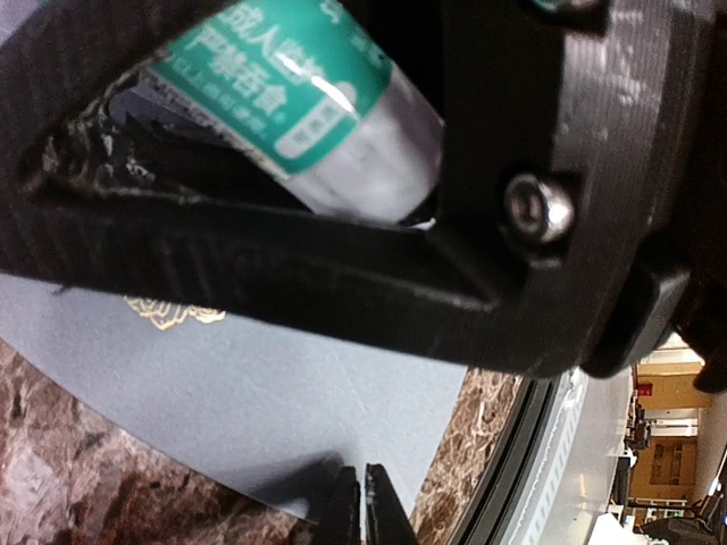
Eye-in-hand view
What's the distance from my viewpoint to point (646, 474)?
3.715 metres
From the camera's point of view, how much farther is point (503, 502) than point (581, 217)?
0.136 metres
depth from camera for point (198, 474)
0.068 metres
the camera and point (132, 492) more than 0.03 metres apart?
yes
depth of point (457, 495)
0.136 metres
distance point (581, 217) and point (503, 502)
0.193 metres
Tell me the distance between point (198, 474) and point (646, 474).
5.999 metres
